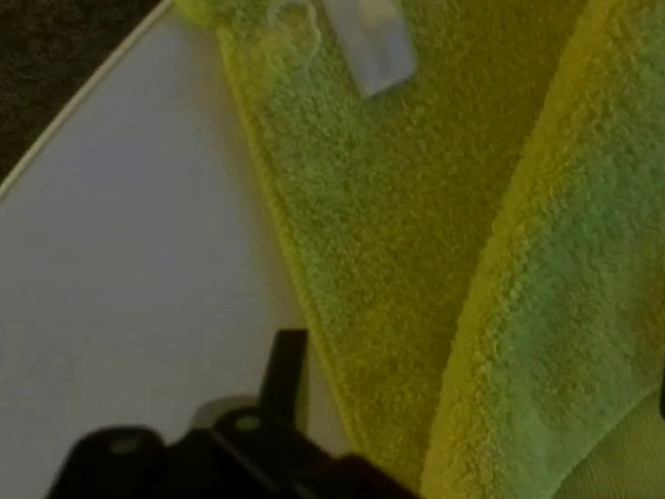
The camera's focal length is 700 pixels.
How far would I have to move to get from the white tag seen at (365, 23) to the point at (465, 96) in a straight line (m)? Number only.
0.037

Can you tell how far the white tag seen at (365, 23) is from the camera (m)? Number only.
0.198

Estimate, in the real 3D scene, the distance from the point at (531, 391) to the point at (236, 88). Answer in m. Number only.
0.126

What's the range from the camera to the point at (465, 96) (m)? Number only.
0.207

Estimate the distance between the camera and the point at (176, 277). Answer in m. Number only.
0.221

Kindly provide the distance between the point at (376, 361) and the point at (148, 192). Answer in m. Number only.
0.090

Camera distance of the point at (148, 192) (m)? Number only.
0.213

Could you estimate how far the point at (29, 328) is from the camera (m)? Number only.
0.225

